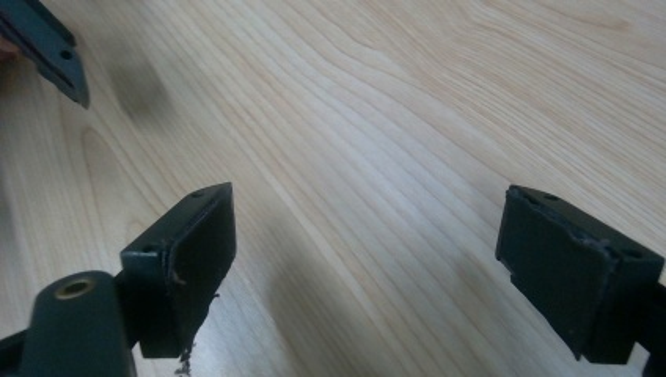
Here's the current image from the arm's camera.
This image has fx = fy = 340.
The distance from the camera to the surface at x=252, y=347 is 4.2 inches.
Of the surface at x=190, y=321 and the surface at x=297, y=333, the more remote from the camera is the surface at x=297, y=333.
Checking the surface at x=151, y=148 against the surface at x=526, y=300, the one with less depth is the surface at x=526, y=300.
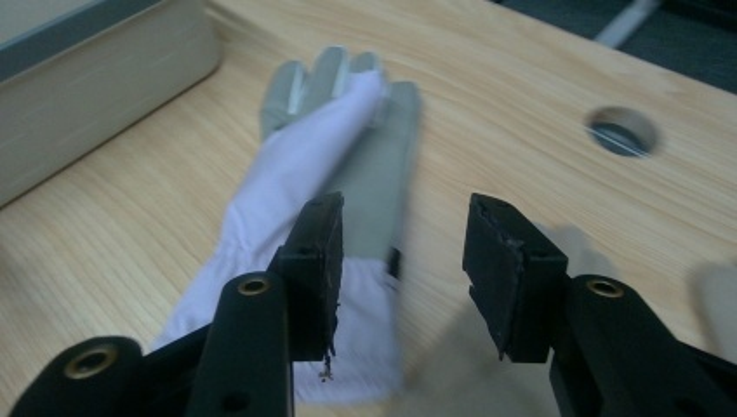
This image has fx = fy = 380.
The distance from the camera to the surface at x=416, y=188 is 9.9 inches.
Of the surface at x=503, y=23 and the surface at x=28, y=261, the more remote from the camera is the surface at x=503, y=23.
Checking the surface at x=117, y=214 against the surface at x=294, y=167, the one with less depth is the surface at x=294, y=167.
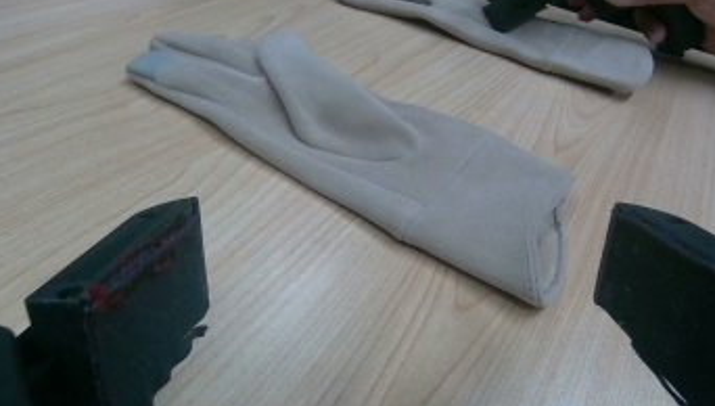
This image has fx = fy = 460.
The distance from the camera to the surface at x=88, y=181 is 7.5 inches.
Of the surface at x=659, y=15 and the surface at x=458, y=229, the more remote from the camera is the surface at x=659, y=15.
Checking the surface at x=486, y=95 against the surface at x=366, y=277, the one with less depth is the surface at x=366, y=277.
